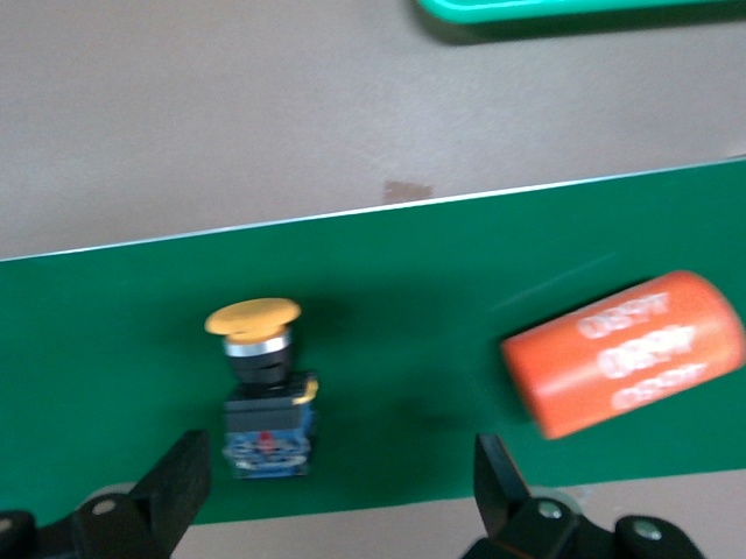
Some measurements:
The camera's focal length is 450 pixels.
The yellow-orange-capped push-button at x=254, y=320 — depth? Round it. 7 inches.
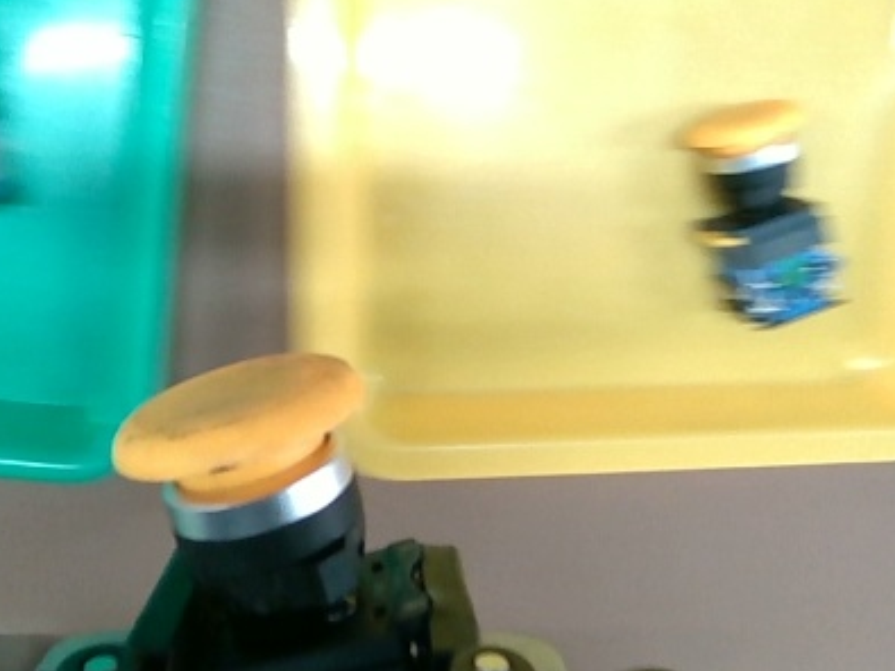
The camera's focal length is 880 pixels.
The yellow-orange-capped push-button at x=234, y=434 — depth? Round it. 5 inches.
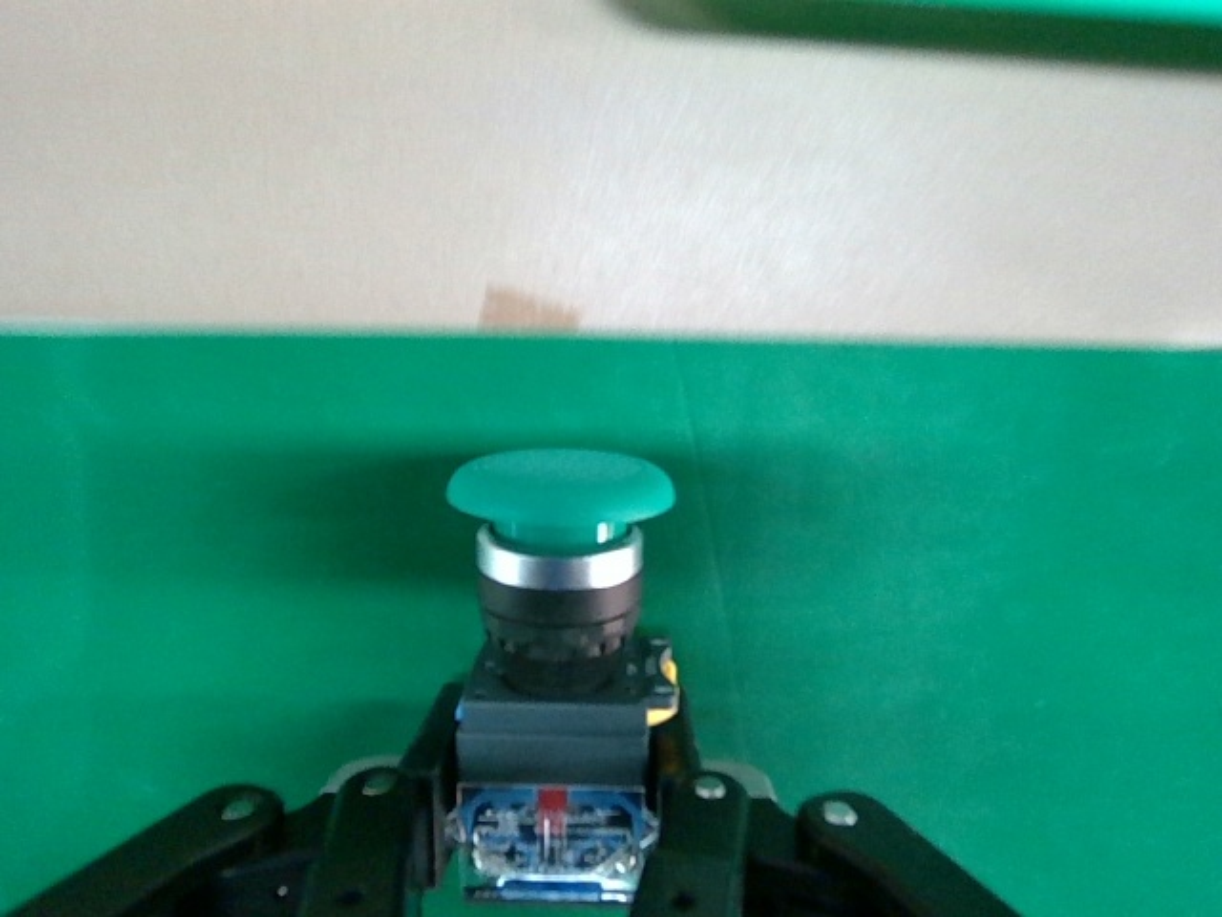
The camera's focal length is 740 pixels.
The green-capped button — depth? Round it. 5 inches.
